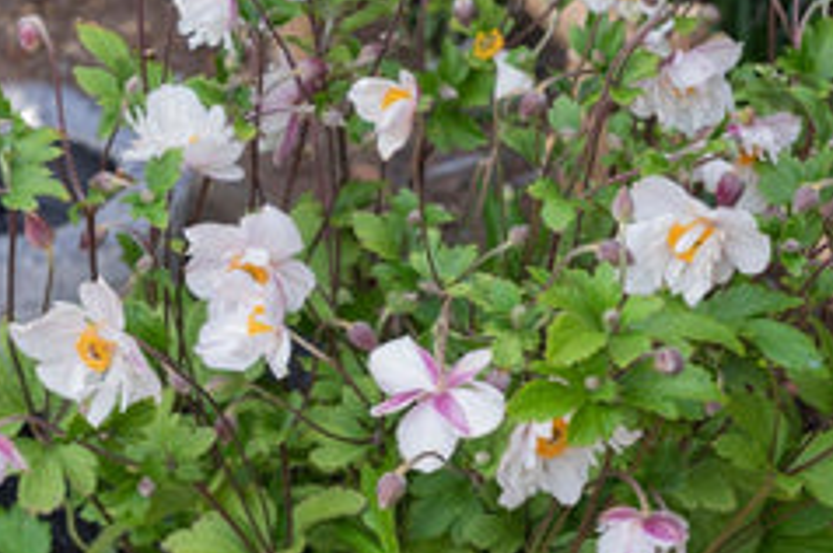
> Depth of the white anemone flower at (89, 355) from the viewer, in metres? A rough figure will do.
1.47 m.
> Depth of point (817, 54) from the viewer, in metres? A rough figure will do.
1.61 m.
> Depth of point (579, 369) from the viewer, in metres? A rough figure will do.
1.44 m.
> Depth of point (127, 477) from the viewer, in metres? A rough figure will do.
1.68 m.
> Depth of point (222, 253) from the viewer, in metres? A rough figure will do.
1.48 m.
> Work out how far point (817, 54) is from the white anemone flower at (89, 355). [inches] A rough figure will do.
18 in.
